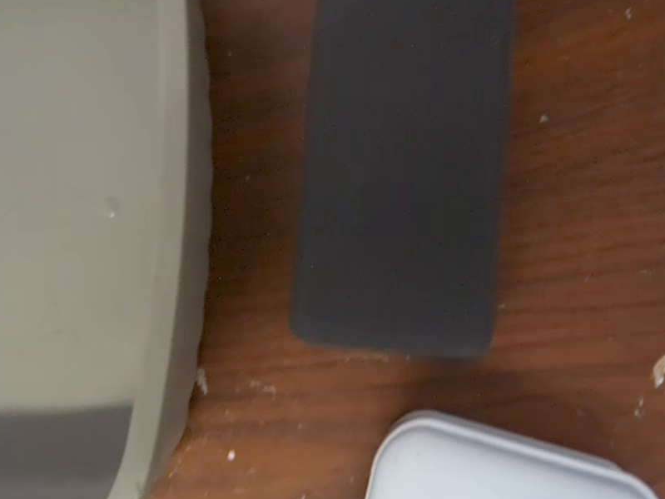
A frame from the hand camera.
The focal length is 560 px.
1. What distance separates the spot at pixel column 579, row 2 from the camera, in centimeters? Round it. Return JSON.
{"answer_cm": 22}
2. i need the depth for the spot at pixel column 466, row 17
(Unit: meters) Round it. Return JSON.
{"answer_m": 0.20}
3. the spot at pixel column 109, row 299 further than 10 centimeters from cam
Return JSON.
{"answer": true}
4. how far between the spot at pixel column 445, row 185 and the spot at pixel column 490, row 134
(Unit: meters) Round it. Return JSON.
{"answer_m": 0.02}
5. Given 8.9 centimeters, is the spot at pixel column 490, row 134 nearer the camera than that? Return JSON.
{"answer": false}
